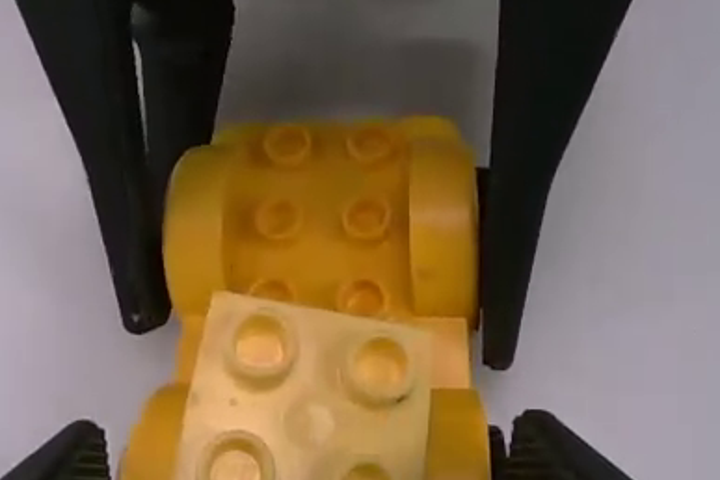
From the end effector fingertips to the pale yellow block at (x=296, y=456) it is 0.5 centimeters.
